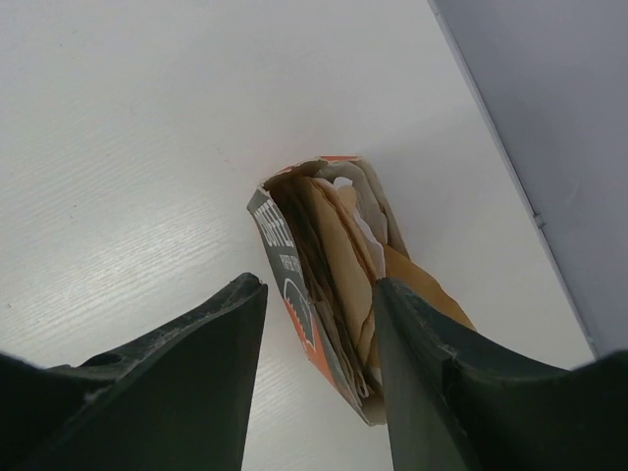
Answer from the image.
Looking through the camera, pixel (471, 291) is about 0.364 m away.
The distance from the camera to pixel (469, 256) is 0.363 m.
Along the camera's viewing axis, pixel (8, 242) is 0.310 m out.
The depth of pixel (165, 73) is 0.325 m.
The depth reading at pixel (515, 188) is 0.369 m.
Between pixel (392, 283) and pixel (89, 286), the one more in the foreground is pixel (392, 283).
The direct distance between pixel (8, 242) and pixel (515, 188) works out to 0.407 m.
